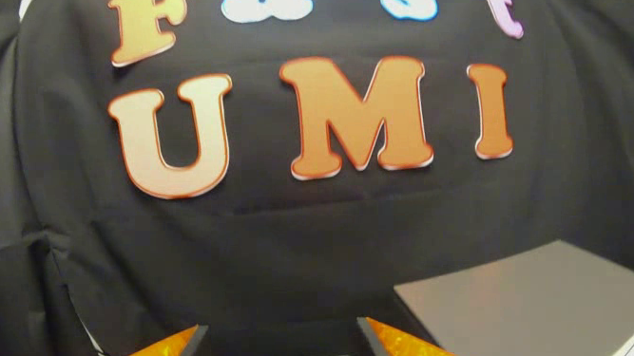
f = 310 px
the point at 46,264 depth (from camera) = 57.2cm
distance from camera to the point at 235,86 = 71.9cm
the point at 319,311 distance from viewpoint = 80.5cm
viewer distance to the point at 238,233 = 75.9cm
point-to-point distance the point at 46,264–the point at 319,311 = 80.1cm
